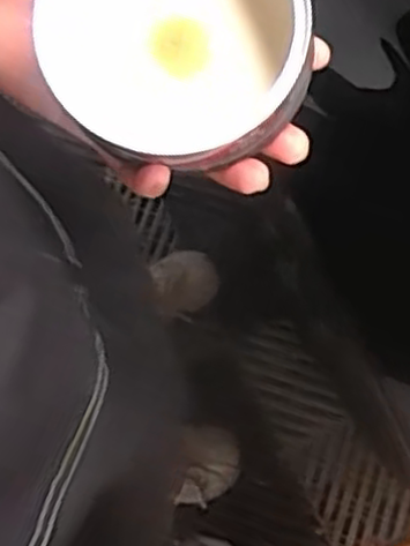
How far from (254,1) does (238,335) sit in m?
1.185

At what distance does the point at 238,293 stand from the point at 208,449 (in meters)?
0.290

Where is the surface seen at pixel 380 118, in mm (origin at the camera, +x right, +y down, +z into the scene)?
(133, -117, 620)

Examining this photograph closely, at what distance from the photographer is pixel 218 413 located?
1.491 metres

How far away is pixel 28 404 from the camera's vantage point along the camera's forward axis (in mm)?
341

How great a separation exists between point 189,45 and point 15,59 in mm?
84

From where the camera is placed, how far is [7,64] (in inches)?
15.61

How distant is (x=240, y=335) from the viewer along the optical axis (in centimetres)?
153.5

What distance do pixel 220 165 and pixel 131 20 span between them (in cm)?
7.7

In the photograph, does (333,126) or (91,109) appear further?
(333,126)

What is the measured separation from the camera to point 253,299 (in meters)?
1.541

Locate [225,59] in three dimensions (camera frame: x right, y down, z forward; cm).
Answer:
(0.9, -9.7, 37.4)

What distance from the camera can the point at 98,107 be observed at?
1.132 ft

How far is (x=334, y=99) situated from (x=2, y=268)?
375mm

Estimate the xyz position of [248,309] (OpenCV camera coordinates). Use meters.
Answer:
(0.081, 0.065, 1.543)

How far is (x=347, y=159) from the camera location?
65.3 cm

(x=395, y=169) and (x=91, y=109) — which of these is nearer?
(x=91, y=109)

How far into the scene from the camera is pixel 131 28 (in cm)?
37.1

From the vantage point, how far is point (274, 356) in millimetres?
1513
